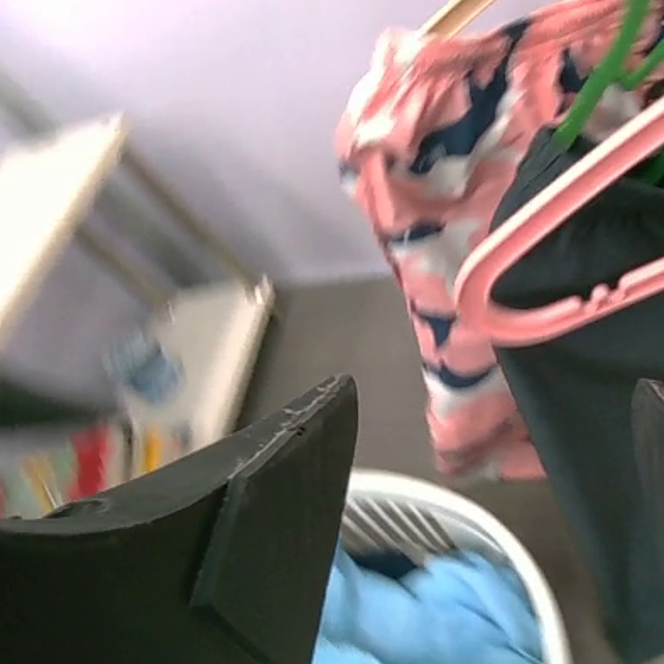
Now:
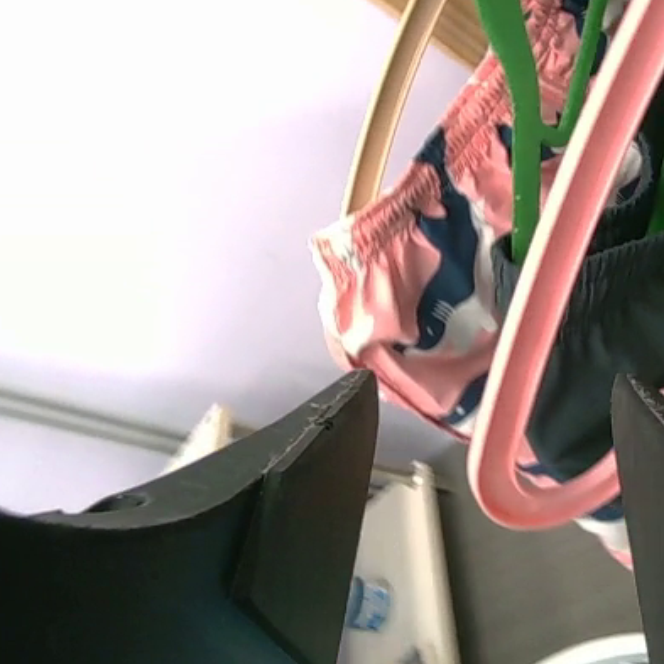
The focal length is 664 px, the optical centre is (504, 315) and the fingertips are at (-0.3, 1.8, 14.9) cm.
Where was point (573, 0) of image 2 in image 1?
out of view
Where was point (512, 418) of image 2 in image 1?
[498, 262]
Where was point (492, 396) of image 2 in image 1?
[497, 240]
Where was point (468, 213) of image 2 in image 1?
[500, 95]
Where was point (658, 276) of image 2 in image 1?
[623, 218]
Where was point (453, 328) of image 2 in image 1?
[437, 172]
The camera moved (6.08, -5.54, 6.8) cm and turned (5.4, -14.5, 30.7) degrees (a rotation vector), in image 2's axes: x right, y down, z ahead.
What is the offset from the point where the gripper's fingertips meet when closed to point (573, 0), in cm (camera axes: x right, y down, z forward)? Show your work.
In image 1: out of view, so can't triangulate
Depth ≈ 34.4 cm
Right of the camera = (x − centre x) × depth ÷ focal length = (573 − 504) × 34.4 ÷ 664 = 3.6 cm
Down from the camera = (y − centre y) × depth ÷ focal length = (0 − 315) × 34.4 ÷ 664 = -16.3 cm
Offset = (right, down, depth) − fingertips = (3.6, -16.3, 34.4) − (-0.3, 1.8, 14.9) = (3.9, -18.1, 19.5) cm
If I closed now, would that point be between the fingertips? no
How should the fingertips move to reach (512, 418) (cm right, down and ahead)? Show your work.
In image 1: (498, 262)
Lens distortion: small
Without the rotation = (498, 262) rotated by (-5.4, 14.5, -30.7) degrees = (650, 287)
Disparity in x = 650 − 512 = 138 px
Pixels from centre = 650 − 504 = 146 px
Depth = (focal length × move right − pixels from centre × move ahead) ÷ disparity = (664 × 6.08 − 146 × 6.8) ÷ 138 = (4037.12 − 992.8) ÷ 138 = 3044.32 ÷ 138 = 22.1 cm
Right of the camera = (x − centre x) × depth ÷ focal length = (512 − 504) × 22.1 ÷ 664 = 0.3 cm
Down from the camera = (y − centre y) × depth ÷ focal length = (418 − 315) × 22.1 ÷ 664 = 3.4 cm
Offset = (right, down, depth) − fingertips = (0.3, 3.4, 22.1) − (-0.3, 1.8, 14.9) = (0.6, 1.6, 7.2) cm
If I closed now, would that point be between the fingertips? no
